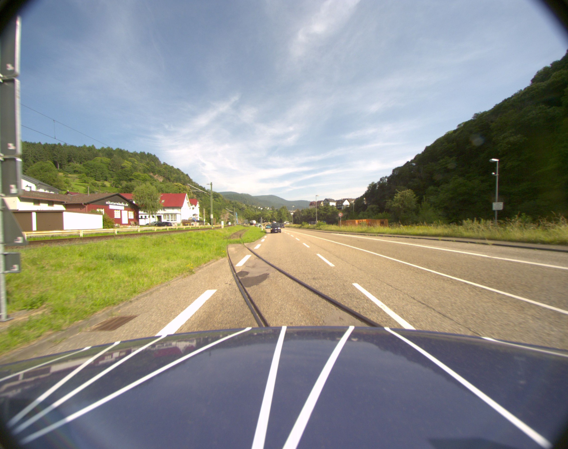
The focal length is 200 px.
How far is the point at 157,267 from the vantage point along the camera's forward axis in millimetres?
7196

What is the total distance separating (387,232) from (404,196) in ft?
87.3

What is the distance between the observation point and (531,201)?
57.4 metres

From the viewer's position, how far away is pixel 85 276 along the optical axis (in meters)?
5.46

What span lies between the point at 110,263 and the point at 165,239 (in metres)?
6.51

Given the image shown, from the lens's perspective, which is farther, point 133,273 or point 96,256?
point 96,256

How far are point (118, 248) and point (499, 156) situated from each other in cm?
12054

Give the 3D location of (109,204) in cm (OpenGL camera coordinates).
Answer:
(-3815, 474, -4324)

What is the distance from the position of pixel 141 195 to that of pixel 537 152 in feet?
413

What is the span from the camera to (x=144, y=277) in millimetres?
5948

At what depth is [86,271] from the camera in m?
5.71

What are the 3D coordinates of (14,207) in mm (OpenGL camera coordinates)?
(-4165, 300, -3067)

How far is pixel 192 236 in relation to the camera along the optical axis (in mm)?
17661

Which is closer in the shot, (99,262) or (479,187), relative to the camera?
(99,262)

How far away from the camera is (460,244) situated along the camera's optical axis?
1144cm

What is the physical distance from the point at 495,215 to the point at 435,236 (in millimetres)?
81927

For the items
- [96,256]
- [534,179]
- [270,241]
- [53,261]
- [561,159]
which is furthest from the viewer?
[534,179]

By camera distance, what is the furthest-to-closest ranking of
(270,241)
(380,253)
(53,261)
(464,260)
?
(270,241) → (380,253) → (464,260) → (53,261)

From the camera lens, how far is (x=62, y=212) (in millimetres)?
23156

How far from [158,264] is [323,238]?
16030 mm

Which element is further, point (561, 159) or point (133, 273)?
point (561, 159)

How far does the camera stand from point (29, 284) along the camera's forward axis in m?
4.50

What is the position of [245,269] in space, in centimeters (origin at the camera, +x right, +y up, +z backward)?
(-152, -164, -773)
